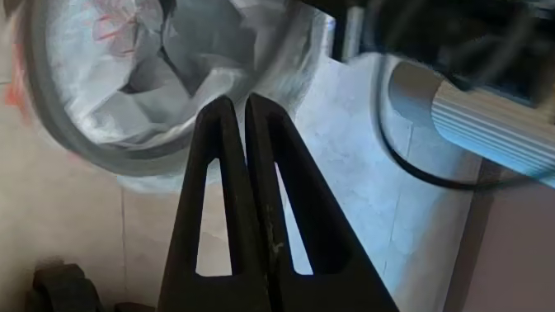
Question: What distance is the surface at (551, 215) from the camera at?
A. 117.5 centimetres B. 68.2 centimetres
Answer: A.

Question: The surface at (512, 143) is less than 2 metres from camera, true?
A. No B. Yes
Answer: B.

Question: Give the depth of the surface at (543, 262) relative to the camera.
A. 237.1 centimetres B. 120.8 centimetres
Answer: B.

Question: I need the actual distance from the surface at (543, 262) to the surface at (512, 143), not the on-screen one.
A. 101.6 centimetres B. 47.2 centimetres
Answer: B.

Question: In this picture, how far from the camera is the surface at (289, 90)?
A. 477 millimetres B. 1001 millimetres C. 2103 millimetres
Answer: A.

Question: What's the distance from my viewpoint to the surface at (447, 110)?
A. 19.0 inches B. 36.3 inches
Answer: B.

